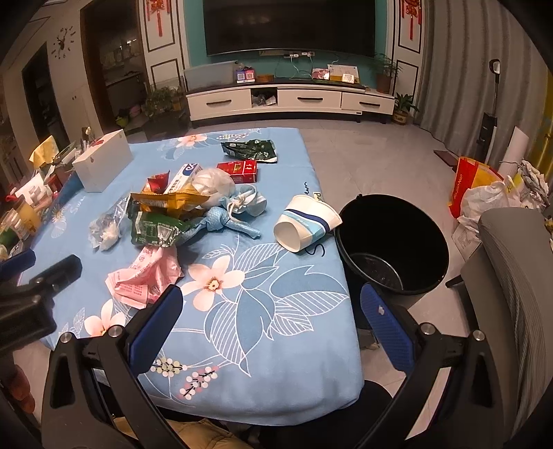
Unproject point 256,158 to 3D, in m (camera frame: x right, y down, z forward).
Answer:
(-0.040, -0.160, 0.498)

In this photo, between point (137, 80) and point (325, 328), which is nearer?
point (325, 328)

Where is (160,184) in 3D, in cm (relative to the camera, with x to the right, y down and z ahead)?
(-24.3, -8.7, 40.9)

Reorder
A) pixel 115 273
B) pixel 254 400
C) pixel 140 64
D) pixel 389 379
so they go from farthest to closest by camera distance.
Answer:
pixel 140 64
pixel 389 379
pixel 115 273
pixel 254 400

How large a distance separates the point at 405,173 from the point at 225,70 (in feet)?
5.641

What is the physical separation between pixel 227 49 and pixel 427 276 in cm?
223.0

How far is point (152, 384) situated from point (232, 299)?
0.165 m

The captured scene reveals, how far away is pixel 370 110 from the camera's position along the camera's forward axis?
68.46 inches

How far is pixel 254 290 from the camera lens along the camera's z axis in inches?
10.73

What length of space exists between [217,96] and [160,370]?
6.528 ft

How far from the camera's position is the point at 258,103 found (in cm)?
174.8

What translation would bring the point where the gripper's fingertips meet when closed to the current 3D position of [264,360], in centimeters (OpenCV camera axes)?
(-1.2, 11.9, 7.9)

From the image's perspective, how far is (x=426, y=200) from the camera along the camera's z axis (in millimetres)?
1025

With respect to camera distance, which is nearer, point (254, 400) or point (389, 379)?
point (254, 400)

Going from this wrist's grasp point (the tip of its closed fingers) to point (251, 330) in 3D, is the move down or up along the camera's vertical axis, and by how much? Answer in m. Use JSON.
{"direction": "down", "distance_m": 0.092}

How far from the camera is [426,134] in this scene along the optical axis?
5.895 ft

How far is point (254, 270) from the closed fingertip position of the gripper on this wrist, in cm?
16.9

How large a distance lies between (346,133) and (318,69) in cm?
80.7

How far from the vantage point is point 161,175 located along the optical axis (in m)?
0.416

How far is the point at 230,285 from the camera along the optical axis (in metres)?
0.278

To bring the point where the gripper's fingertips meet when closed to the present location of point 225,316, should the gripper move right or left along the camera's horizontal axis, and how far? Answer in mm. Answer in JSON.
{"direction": "left", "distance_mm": 62}

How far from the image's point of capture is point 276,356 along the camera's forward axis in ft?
0.694

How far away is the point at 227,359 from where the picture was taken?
0.684 feet

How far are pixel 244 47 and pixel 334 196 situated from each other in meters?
1.686

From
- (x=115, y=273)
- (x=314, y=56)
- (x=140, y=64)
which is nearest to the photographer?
(x=115, y=273)

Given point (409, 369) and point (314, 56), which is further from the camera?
point (314, 56)

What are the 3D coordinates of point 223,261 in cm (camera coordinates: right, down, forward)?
(-7.4, 5.4, 30.6)
